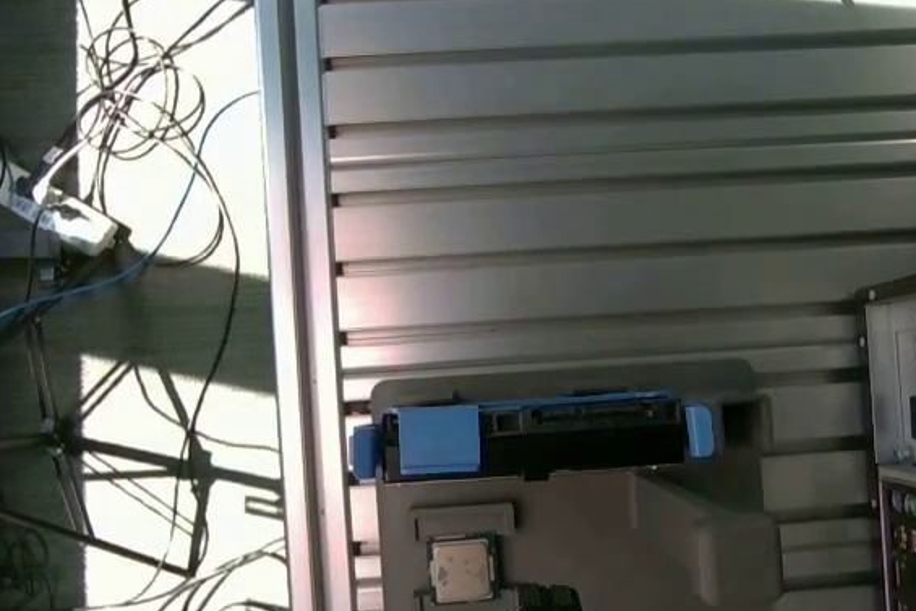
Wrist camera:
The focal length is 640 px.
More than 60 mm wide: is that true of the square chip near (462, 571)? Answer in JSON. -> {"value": false}
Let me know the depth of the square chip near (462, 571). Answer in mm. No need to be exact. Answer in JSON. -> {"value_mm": 345}
